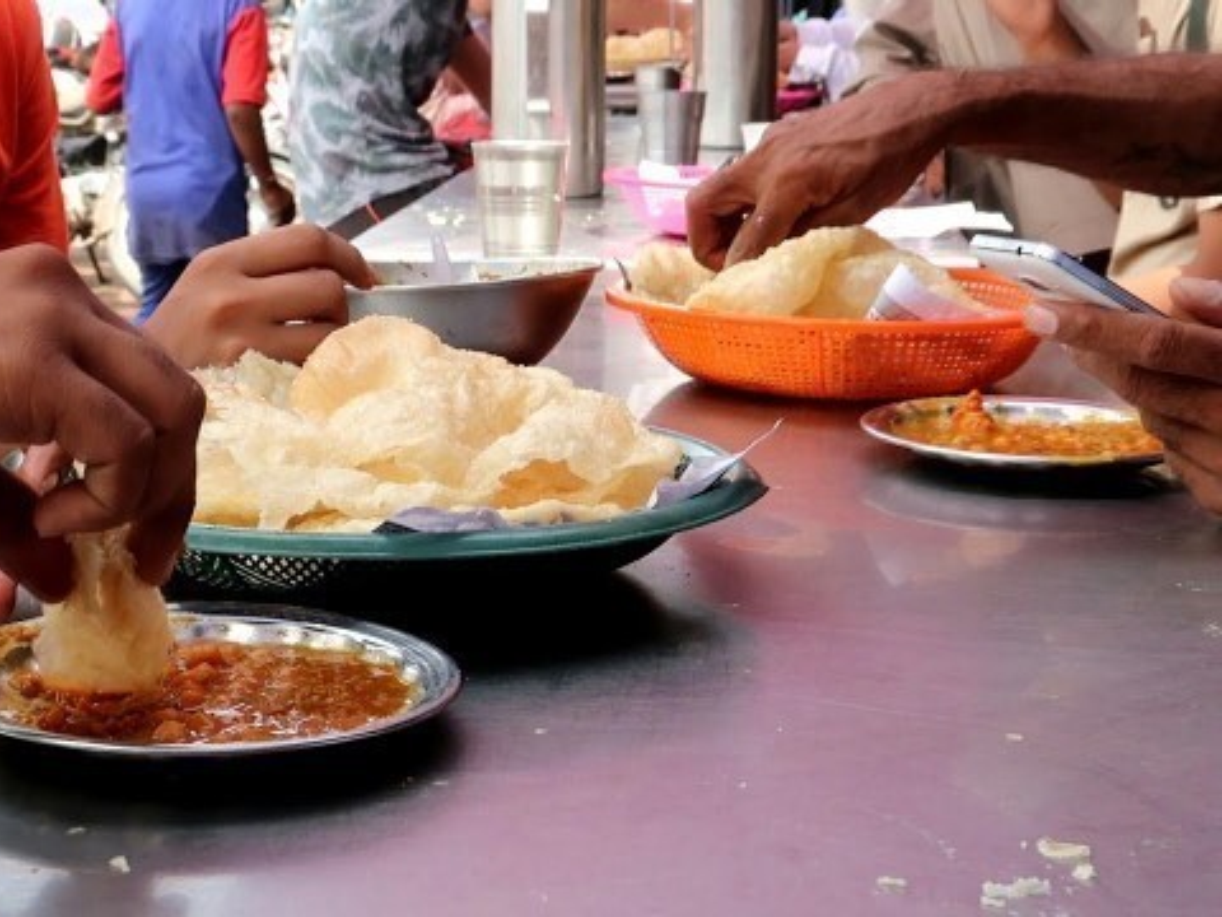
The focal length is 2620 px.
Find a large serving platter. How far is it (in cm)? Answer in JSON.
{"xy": [456, 548], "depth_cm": 107.7}
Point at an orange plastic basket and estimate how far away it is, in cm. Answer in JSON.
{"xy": [846, 345], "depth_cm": 147.3}
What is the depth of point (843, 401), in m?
1.54
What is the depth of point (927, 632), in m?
1.13
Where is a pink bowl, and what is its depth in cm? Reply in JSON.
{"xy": [658, 197], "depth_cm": 223.5}
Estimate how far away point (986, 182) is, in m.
2.85
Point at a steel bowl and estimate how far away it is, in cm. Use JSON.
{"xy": [484, 301], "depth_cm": 148.2}
